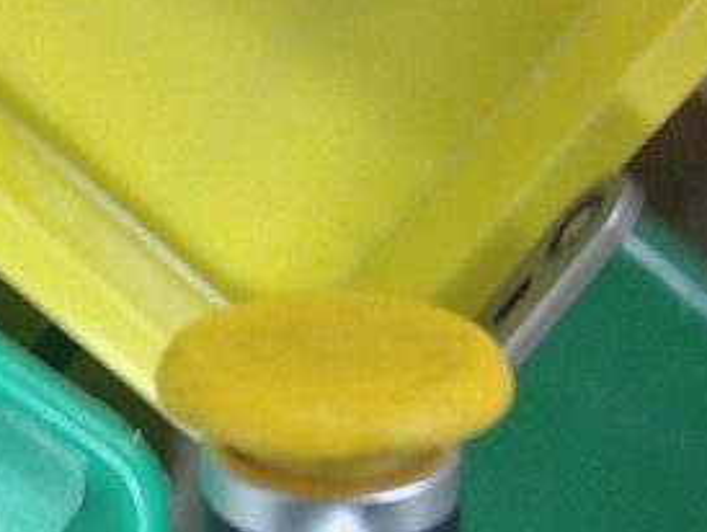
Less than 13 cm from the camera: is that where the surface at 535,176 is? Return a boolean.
false

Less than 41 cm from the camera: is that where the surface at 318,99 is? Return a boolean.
true

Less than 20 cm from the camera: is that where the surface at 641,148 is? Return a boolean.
false

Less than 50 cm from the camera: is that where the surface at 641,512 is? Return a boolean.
true

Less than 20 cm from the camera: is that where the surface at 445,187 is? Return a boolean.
false

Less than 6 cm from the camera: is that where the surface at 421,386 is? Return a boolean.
false

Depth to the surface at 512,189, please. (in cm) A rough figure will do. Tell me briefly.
About 30 cm from the camera.

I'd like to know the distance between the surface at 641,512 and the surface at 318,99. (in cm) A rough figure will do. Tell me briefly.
Somewhere around 13 cm.

